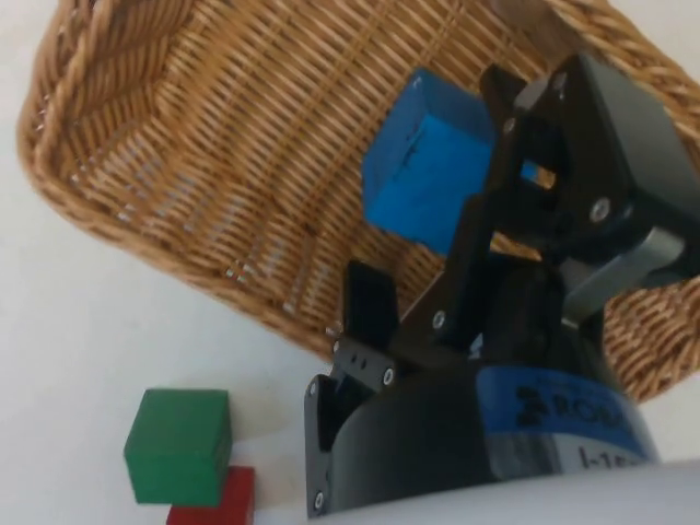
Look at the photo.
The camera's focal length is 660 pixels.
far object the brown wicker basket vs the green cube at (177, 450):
the green cube
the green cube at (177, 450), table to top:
5 centimeters
